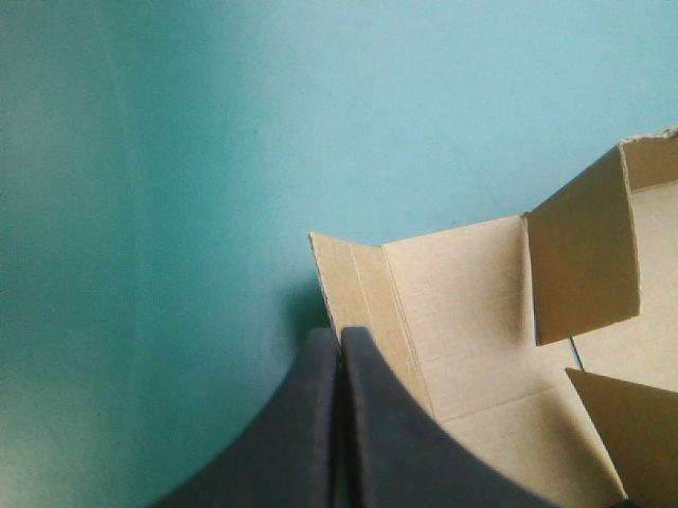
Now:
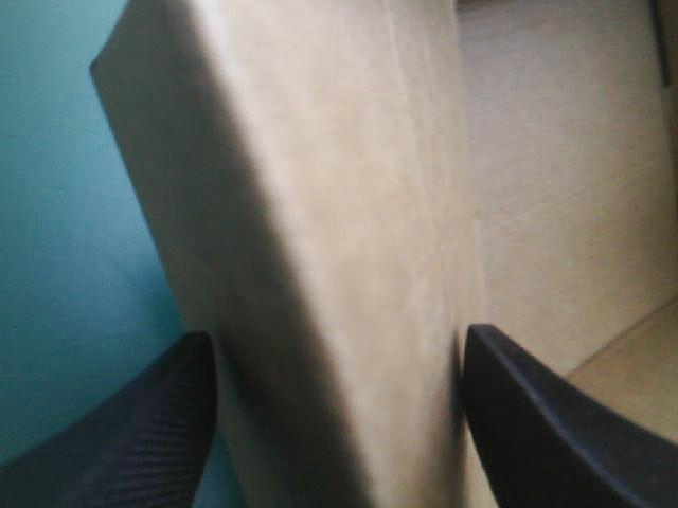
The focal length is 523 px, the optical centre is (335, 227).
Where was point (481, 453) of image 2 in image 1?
on the gripper
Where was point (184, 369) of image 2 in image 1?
on the gripper
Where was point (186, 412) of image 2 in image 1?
on the gripper
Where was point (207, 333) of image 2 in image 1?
on the gripper
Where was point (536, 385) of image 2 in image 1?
on the gripper
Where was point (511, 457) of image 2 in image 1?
on the gripper
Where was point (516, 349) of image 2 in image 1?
on the gripper
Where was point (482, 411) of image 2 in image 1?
on the gripper
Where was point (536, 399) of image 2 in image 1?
on the gripper
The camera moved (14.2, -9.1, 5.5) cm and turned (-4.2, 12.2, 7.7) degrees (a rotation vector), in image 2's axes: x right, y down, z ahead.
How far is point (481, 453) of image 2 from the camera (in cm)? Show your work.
Match in image 1: it moves with the camera, so can't triangulate
Depth by eye ≈ 11.0 cm
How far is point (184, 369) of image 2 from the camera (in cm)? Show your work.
Match in image 1: it moves with the camera, so can't triangulate
Depth by eye ≈ 9.9 cm
